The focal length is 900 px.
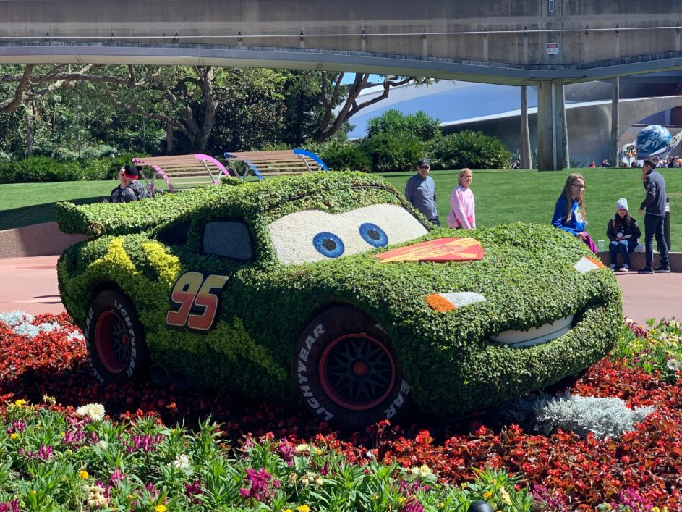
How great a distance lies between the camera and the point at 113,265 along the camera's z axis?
6.87 meters

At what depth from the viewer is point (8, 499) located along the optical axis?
4246 millimetres

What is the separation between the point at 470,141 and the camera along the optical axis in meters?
32.0

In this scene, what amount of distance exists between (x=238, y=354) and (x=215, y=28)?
821 inches

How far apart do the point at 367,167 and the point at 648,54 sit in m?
9.33

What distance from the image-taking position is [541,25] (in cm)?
2669

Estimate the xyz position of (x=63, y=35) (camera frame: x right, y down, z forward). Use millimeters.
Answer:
(-7715, -6107, 25073)

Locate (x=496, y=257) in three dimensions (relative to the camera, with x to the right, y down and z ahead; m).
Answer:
(1.05, 0.01, 6.06)

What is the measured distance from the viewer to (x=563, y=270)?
605cm

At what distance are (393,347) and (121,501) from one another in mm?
1844

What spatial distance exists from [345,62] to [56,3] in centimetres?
821

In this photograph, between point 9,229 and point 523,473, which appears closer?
point 523,473

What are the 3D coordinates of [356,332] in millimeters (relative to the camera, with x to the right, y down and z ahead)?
(93, 464, 5492)

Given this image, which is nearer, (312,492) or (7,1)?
(312,492)

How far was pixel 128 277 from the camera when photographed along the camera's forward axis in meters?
6.78

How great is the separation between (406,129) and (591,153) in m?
30.2

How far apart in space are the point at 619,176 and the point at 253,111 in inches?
1112

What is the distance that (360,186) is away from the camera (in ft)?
23.0

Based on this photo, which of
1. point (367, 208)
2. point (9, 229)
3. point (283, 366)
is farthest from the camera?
point (9, 229)

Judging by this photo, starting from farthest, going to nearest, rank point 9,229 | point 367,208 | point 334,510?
point 9,229 > point 367,208 > point 334,510

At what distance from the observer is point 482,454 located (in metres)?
5.05

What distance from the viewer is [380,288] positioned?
5384 millimetres
